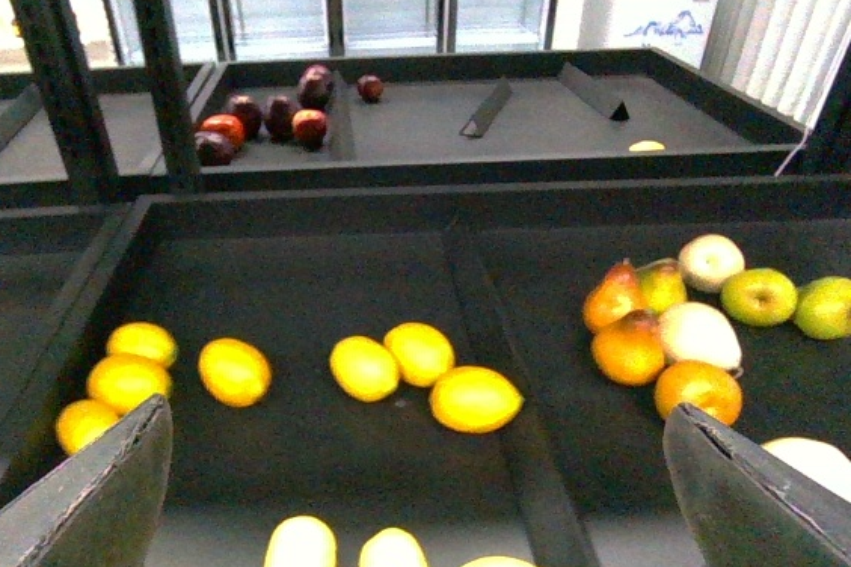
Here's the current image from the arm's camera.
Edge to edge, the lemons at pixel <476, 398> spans 7.9 cm.
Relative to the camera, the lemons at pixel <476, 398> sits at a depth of 60.8 cm.
